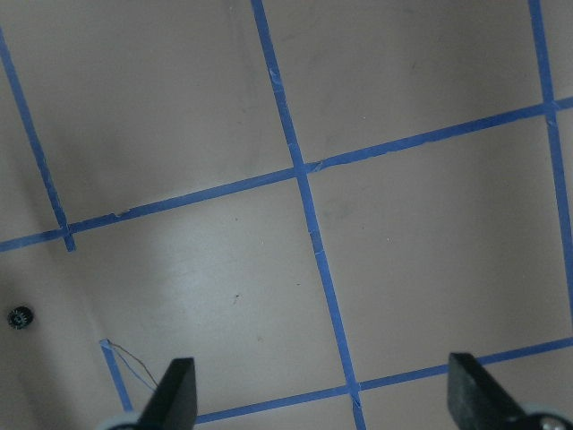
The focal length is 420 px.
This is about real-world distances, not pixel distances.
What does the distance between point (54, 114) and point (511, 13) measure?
43.6 centimetres

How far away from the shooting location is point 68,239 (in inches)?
16.76

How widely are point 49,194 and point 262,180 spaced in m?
0.215

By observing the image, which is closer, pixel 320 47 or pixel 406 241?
pixel 320 47

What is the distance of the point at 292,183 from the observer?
0.407 metres

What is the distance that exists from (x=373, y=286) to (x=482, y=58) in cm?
23.8

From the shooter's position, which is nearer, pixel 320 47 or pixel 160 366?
pixel 320 47

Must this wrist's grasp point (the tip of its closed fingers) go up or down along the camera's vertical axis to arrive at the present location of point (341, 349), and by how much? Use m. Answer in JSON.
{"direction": "down", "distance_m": 0.085}

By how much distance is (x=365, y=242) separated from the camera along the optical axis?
416 mm

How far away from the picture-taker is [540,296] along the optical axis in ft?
1.382

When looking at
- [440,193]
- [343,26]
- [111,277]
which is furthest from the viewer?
[111,277]

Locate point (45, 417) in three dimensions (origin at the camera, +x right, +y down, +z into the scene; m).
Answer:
(-0.275, 0.229, 0.468)

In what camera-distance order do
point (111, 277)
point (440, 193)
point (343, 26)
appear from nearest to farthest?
1. point (343, 26)
2. point (440, 193)
3. point (111, 277)

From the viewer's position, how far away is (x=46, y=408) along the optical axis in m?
0.466

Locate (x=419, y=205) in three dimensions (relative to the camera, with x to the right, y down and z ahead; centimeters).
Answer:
(12.8, -0.9, 40.7)

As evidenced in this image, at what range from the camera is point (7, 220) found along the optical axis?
1.392 feet

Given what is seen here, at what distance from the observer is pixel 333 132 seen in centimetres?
39.6

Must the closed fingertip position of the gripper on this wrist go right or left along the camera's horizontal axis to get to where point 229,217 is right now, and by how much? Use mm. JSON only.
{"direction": "left", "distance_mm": 70}

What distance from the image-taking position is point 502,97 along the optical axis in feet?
1.263

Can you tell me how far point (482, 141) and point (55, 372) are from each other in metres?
0.505

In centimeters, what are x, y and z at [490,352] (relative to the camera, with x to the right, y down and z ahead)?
(21.1, 14.4, 43.5)

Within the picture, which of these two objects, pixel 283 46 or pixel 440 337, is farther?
pixel 440 337

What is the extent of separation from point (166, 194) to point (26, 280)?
18.0 cm

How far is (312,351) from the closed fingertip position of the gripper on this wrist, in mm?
295

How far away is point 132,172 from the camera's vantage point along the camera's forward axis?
41.0cm

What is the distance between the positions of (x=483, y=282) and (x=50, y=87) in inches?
18.35

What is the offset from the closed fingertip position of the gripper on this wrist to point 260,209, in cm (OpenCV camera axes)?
(-3.9, -6.3, 25.3)
